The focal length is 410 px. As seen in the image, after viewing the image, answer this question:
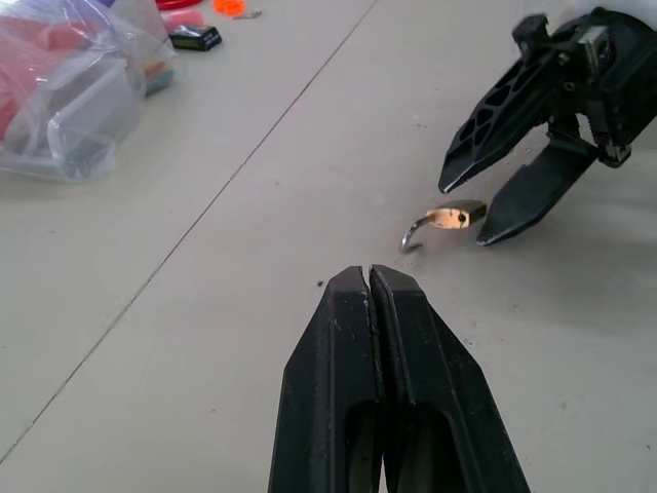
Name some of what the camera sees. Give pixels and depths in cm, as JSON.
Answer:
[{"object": "padlock", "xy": [452, 218], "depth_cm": 20.3}]

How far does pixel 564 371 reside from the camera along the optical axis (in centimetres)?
15.7

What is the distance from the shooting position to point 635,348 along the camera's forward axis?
160 millimetres

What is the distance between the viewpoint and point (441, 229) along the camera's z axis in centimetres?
21.3

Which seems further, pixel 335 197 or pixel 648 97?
pixel 335 197

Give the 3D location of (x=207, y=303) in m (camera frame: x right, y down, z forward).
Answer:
(-0.059, 0.027, 0.198)

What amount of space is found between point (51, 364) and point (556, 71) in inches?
10.00

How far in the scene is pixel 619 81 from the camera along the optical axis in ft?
0.51

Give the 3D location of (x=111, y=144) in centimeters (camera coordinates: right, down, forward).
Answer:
(-15.6, -7.5, 28.8)

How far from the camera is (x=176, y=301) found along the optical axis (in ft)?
0.66

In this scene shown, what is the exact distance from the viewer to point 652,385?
150mm

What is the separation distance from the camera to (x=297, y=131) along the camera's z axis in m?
0.29

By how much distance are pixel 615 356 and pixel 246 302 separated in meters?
0.16

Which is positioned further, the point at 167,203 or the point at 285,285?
the point at 167,203

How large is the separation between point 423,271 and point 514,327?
0.05 metres

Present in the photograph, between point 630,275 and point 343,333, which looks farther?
point 630,275

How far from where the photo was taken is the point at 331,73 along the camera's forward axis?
1.139ft

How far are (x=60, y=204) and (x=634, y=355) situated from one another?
12.60 inches
